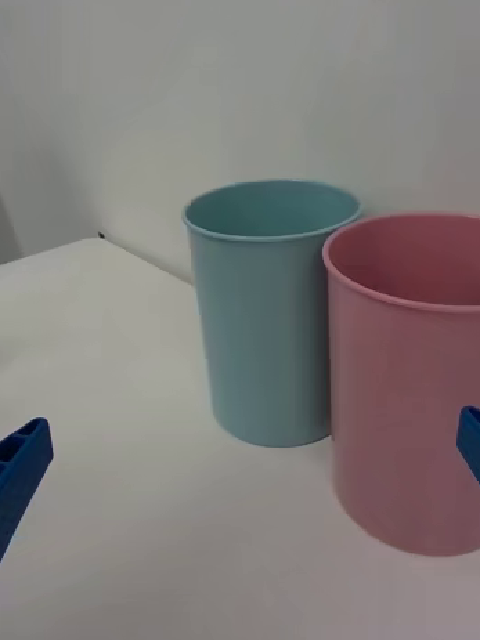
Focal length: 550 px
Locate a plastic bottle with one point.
I can't tell, because I don't see any plastic bottle.

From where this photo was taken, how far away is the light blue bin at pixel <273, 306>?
18 inches

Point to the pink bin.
<443, 375>

